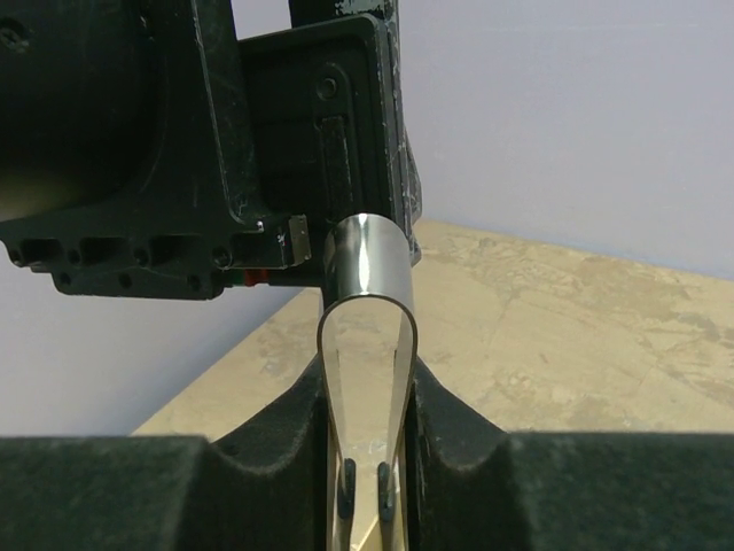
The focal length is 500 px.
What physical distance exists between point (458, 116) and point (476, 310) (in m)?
0.238

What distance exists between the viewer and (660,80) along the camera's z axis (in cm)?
45.2

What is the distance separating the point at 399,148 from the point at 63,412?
1.446 feet

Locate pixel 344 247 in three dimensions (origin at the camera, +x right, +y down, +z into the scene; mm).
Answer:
(-4, -5, 91)

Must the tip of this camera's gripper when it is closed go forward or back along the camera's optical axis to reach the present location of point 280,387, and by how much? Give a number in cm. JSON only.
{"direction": "forward", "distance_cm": 31.6}

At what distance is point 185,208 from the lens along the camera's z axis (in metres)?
0.090

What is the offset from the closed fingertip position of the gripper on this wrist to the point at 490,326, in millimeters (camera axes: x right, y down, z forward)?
(122, 22, 343)

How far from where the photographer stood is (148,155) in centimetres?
9.0

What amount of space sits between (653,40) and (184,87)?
19.32 inches

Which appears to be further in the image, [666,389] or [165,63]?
[666,389]

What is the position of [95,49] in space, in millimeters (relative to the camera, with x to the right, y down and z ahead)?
(-40, -33, 73)

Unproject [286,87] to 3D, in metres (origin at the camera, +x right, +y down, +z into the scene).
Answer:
(-0.015, -0.036, 0.095)

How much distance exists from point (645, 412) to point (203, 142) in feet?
1.333

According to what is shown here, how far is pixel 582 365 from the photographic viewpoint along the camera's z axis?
1.416ft

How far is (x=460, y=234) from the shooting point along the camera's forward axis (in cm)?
64.2

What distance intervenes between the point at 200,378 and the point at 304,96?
0.446 m

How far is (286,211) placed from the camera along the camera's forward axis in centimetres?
10.3

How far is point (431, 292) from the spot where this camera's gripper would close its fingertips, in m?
0.409

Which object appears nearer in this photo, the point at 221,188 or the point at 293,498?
the point at 293,498

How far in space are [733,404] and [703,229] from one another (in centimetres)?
19.4

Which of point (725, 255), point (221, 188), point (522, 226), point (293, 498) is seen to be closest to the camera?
point (293, 498)

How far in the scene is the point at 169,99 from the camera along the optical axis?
3.35 inches

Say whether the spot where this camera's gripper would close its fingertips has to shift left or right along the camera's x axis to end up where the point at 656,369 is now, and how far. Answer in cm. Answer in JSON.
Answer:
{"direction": "right", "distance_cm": 24.6}

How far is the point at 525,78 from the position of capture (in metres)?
0.523

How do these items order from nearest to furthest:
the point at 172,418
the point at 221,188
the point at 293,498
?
the point at 293,498
the point at 221,188
the point at 172,418

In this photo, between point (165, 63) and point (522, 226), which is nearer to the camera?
point (165, 63)

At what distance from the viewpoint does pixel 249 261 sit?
0.307 feet
